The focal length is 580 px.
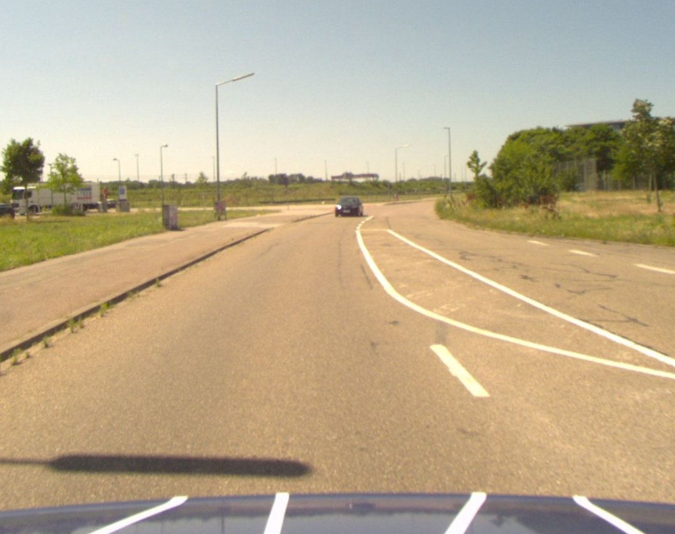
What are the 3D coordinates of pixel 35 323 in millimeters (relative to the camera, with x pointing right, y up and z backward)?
(-3982, -734, -7372)

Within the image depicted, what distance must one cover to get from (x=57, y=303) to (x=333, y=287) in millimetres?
4914

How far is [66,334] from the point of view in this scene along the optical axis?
6818 mm

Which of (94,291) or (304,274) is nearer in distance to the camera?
(94,291)

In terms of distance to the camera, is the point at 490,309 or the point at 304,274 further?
the point at 304,274

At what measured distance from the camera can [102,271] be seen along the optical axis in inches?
493

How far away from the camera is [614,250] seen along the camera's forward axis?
18.1 metres

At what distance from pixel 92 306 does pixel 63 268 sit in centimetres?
551

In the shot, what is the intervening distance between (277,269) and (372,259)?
3.50 meters

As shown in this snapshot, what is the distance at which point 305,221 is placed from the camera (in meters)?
34.5

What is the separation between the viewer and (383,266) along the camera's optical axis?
1416 centimetres

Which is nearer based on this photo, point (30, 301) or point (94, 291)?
point (30, 301)

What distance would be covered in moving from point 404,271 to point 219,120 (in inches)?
952

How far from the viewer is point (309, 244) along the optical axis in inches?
790

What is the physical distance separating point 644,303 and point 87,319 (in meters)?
8.44

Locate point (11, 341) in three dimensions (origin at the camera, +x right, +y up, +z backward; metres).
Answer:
(-3.80, -0.85, -6.52)

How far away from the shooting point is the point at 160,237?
2141 cm

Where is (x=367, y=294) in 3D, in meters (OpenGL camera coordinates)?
(0.47, -0.45, -10.46)

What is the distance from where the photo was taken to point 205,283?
11087 millimetres

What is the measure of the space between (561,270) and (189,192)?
69.5m

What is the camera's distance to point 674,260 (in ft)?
51.5

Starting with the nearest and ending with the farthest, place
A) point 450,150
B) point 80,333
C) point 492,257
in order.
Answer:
1. point 80,333
2. point 492,257
3. point 450,150

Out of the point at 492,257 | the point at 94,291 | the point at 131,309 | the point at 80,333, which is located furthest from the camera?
the point at 492,257
